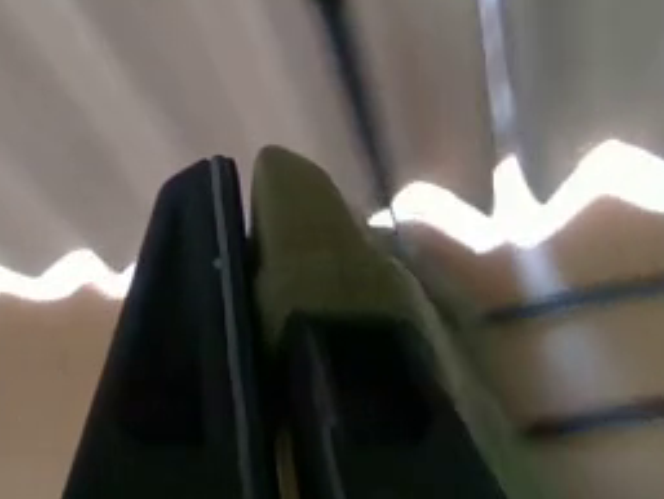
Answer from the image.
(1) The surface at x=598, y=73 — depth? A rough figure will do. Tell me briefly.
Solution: I'd estimate 108 centimeters.
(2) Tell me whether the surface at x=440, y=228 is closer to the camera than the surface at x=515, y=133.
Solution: No
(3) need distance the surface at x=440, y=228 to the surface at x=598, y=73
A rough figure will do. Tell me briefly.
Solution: About 32 centimeters, straight-line.
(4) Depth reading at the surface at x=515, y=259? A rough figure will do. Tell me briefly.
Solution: I'd say 125 centimeters.
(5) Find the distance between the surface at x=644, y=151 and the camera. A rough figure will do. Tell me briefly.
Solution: 122 centimeters from the camera.
